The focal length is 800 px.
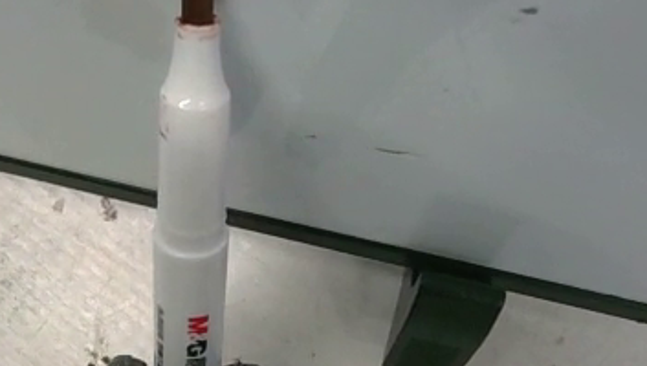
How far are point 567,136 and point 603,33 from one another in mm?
18

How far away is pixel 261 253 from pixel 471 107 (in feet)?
0.247

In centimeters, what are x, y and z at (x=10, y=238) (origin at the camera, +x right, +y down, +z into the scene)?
(-6.8, 1.2, 16.4)

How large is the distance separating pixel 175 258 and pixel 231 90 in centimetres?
2.3

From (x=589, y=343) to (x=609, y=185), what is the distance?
0.063 m

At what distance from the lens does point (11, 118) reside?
0.124 m

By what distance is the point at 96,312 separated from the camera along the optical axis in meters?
0.163

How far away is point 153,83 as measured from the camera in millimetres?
105

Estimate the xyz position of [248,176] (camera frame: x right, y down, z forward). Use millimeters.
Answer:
(-12, -1, 121)

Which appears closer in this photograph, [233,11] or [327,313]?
[233,11]

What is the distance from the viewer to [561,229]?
115 mm

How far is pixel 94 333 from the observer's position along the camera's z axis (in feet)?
0.535

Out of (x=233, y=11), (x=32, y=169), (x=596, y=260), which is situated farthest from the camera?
(x=32, y=169)

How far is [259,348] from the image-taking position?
6.32 inches

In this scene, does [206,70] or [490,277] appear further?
[490,277]

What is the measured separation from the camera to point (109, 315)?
0.534 feet

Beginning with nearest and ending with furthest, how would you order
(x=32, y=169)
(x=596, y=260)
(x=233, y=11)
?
(x=233, y=11)
(x=596, y=260)
(x=32, y=169)

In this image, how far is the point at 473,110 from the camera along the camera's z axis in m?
0.095

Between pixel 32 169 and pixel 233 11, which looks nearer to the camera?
pixel 233 11

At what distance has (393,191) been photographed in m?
0.116

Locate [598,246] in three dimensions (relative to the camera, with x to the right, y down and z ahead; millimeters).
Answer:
(37, 9, 117)

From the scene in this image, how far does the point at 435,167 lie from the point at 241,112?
0.026m
